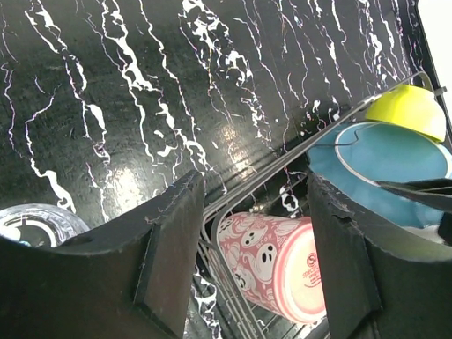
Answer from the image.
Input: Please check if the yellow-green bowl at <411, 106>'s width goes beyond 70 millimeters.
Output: yep
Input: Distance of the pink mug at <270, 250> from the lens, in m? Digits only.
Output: 0.297
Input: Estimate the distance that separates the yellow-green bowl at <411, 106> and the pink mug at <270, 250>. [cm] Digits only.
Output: 28.2
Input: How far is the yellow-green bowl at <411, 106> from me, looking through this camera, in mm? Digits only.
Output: 453
